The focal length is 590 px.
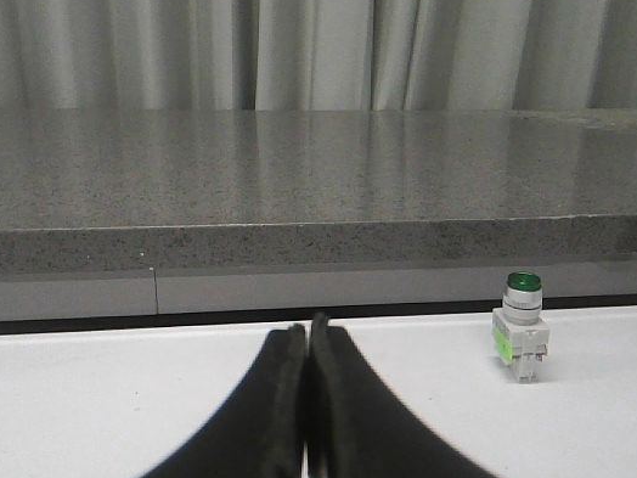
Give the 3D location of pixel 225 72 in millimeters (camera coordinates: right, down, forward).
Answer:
(-166, -297, 1055)

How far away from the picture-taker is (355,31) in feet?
3.436

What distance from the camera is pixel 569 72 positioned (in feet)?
3.879

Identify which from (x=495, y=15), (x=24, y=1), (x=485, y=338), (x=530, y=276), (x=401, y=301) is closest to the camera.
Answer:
(x=530, y=276)

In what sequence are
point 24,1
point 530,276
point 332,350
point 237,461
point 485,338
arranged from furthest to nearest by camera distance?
point 24,1
point 485,338
point 530,276
point 332,350
point 237,461

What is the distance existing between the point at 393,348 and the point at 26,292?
12.54 inches

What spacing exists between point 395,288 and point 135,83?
2.367 feet

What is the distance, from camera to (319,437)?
0.097 metres

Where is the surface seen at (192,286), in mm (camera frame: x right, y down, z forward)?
(-113, 42, 532)

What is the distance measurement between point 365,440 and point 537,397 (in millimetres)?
416

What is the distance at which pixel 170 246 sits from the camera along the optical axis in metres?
0.502

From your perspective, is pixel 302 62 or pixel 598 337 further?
pixel 302 62

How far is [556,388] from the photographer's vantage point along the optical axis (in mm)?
461

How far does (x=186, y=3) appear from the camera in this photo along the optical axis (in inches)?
40.65

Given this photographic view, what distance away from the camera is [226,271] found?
1.732 ft

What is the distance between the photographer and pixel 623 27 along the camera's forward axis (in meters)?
1.152

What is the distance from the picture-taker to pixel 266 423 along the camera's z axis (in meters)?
0.082

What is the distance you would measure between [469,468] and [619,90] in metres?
1.312

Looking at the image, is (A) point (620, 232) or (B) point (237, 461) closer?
(B) point (237, 461)

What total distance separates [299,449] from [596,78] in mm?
1260

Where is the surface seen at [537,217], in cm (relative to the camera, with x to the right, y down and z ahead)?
(19.6, -2.0, 53.9)

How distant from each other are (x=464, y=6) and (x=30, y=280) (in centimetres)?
93.0

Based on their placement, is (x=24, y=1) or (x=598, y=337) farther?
(x=24, y=1)
